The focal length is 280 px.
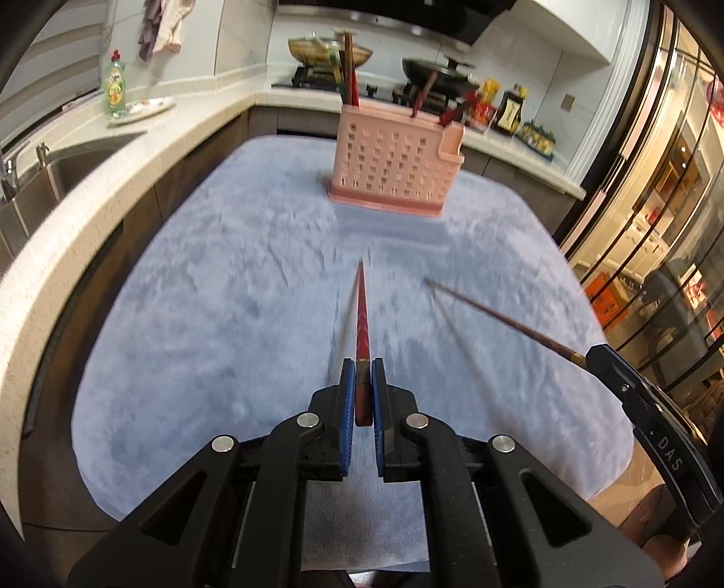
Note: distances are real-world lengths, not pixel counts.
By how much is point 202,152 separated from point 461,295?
0.553m

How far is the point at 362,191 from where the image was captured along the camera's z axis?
0.390 m

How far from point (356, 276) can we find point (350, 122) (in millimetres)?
201

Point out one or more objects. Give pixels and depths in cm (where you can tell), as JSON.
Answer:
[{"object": "red chopstick", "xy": [362, 312]}, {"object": "pink perforated utensil holder", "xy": [394, 167], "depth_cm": 35.8}]

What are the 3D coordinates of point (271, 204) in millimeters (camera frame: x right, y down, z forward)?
(-128, -126, 365)

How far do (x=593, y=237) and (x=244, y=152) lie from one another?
1361 mm

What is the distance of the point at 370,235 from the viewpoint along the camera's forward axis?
358 mm

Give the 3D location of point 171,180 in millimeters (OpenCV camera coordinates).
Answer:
(-336, -199, 376)

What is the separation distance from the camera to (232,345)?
22.3 cm

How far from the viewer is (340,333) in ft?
0.840

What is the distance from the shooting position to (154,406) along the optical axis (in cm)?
16.8

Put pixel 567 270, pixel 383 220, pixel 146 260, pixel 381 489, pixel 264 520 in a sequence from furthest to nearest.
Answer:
pixel 567 270
pixel 383 220
pixel 146 260
pixel 381 489
pixel 264 520

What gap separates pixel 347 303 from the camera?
11.00 inches

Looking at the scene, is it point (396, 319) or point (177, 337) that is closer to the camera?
point (177, 337)

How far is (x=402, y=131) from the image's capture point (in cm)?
31.5

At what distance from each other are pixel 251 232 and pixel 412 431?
12.32 inches

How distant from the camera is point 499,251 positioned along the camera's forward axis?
0.405 meters

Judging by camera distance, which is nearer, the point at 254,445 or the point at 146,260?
the point at 254,445
